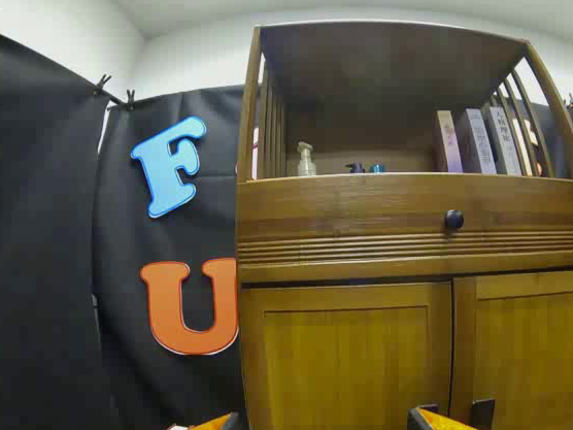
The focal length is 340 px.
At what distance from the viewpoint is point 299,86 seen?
2.415 ft

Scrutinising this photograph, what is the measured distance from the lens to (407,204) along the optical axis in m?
0.396

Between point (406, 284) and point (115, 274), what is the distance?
0.814 meters

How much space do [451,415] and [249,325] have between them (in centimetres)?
30.6

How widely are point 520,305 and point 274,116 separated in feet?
2.018

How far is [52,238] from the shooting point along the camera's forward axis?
2.321 feet

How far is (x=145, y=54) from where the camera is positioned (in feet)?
5.186

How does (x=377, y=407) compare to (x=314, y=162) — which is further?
(x=314, y=162)

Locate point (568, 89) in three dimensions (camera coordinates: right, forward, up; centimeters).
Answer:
(113.1, 92.1, 70.0)

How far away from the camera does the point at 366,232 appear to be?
39.4 cm

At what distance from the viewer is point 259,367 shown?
0.374 metres

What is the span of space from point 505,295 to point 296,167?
58.8 cm

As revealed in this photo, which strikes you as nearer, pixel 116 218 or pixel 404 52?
pixel 404 52

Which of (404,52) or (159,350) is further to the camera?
(159,350)

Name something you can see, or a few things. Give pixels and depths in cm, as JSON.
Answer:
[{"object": "wooden shoe cabinet", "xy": [420, 227], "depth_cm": 38.4}]

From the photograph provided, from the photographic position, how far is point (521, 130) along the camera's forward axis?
55.7cm

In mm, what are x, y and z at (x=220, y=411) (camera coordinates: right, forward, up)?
(-208, 754, -607)

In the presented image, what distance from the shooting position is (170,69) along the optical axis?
1470mm
